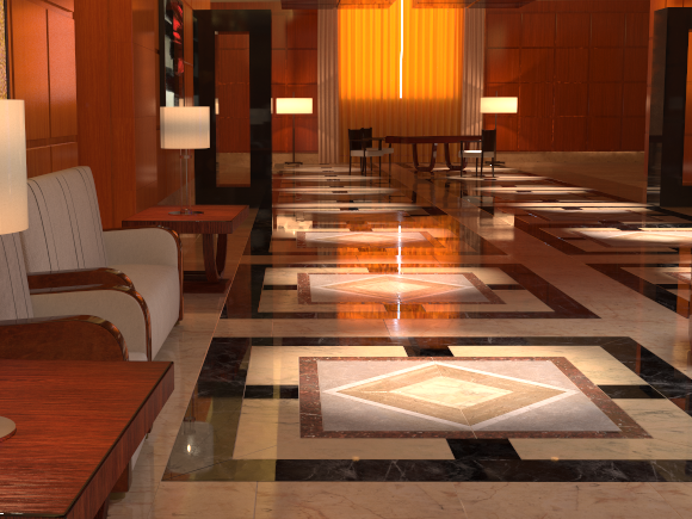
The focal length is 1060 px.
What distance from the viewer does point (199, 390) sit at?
15.5ft

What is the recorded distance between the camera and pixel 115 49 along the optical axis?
8.38 metres

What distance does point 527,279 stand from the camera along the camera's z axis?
310 inches

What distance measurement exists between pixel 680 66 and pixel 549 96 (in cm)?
1163

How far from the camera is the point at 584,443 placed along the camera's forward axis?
405 cm

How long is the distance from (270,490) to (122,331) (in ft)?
2.80

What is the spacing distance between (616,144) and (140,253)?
20853mm

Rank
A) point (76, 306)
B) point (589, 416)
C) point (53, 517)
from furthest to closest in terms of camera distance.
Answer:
1. point (589, 416)
2. point (76, 306)
3. point (53, 517)

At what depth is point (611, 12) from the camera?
977 inches

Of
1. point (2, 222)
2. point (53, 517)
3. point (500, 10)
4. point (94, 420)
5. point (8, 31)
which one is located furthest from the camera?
point (500, 10)

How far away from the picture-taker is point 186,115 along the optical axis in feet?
23.0

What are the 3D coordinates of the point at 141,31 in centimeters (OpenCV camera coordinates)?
(-173, -193, 885)

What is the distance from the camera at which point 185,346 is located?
5.59m

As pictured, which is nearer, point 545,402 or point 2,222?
point 2,222

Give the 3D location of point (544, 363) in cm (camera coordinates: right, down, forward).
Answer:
(98, 51, 530)

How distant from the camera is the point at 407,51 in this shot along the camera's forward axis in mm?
24679

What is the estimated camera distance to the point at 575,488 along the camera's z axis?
3.57m

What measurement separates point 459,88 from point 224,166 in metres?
5.84

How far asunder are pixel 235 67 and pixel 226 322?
19074 mm

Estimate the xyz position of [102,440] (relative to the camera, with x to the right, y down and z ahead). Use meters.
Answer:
(-0.53, 0.39, 2.27)

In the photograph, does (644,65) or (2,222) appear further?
(644,65)

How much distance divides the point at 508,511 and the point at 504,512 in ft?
0.07

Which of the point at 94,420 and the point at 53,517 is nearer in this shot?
the point at 53,517
